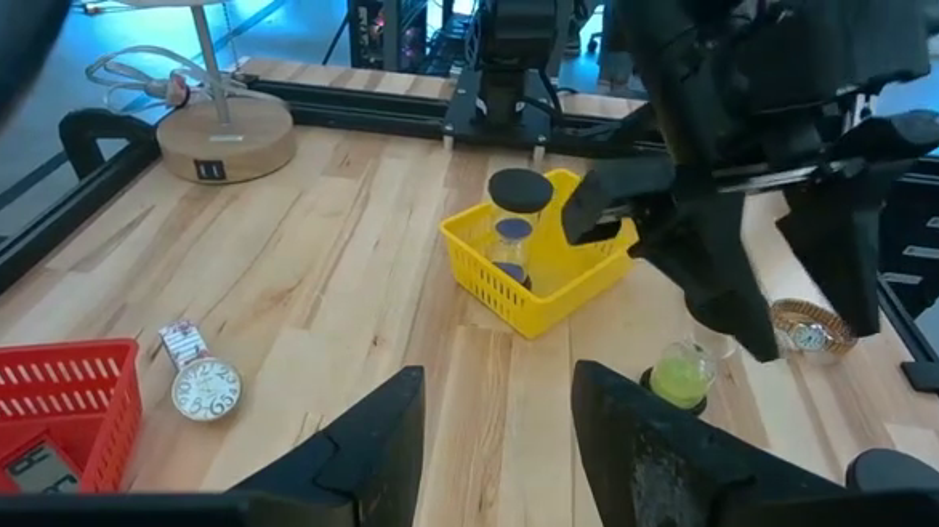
Which direction and how far sideways to align the fingertips with the yellow basket @ (566,266)? (Unit: metres) Use signs: + is right. -> 0.087
Tell me the along-axis distance from the gripper's tips to the red basket @ (53,393). (Unit: metres) -> 0.178
How far must the end effector move forward until its tips are level with the black cap @ (519,186)? (Unit: metres) -> 0.278
Looking down the gripper's axis, how far ahead of the tips is the small round watch @ (814,333)? (Unit: metres) -> 0.268
To get my fingers lined up with the red basket @ (53,393), which way and how far do I move sideways? (Unit: metres) Count right as positive. -> -0.258
How far is the small round watch @ (814,333) laterally from where the fingertips are? (Unit: metres) Count right as positive. -> 0.266
You're looking through the wrist camera. How would you move to aim straight at the black cap @ (519,186)? (Unit: metres) Use signs: + is right and down. -> [0.034, -0.001]
